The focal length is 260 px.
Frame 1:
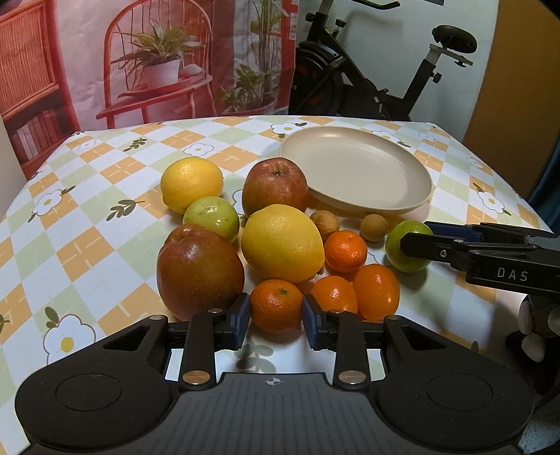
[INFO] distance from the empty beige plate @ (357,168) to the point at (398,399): 12.5 in
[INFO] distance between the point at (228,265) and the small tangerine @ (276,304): 1.4 in
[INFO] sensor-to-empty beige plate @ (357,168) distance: 13.1 in
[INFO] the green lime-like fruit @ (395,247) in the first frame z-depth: 8.0 in
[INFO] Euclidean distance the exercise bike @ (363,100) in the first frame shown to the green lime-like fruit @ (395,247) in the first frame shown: 46.7 in
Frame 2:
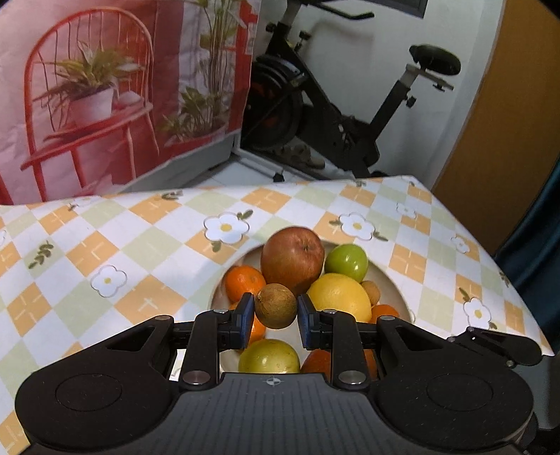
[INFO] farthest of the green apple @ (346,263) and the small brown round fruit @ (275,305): The green apple
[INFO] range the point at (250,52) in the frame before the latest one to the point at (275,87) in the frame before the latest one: 10.3 in
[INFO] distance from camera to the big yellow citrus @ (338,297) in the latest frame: 7.9 in
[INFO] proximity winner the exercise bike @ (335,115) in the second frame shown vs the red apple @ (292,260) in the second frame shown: The red apple
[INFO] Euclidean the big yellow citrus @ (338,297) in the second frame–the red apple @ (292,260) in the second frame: 2.1 in
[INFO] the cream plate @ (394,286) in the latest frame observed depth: 10.1 in
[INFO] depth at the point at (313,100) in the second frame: 41.9 in
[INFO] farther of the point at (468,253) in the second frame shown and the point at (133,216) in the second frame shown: The point at (468,253) in the second frame shown
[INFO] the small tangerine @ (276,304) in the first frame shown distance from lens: 5.9 in
